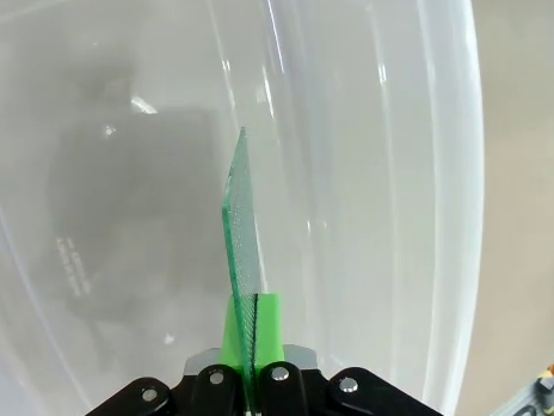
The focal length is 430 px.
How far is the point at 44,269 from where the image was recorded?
0.183m

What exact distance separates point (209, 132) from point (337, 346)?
16.2cm

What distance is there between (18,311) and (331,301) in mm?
177

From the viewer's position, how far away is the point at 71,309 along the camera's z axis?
194 mm

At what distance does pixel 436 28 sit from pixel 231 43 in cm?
10.1

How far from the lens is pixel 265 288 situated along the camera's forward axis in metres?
0.234

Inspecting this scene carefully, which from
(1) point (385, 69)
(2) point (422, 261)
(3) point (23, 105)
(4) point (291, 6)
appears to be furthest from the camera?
(2) point (422, 261)

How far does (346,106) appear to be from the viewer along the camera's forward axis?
0.224 m

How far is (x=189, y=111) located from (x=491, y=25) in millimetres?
212

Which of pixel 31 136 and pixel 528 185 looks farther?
pixel 528 185

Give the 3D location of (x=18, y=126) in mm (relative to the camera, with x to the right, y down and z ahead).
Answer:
(-111, -35, 162)

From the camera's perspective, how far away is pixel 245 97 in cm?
20.0

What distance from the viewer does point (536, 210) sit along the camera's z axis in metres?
0.327

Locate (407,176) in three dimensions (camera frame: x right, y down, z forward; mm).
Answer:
(80, -19, 255)

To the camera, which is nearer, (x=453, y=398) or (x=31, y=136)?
(x=31, y=136)

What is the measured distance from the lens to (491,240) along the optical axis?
309mm

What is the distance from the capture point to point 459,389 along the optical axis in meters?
0.357

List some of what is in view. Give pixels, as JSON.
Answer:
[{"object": "single clear plastic tub", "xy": [444, 147]}]
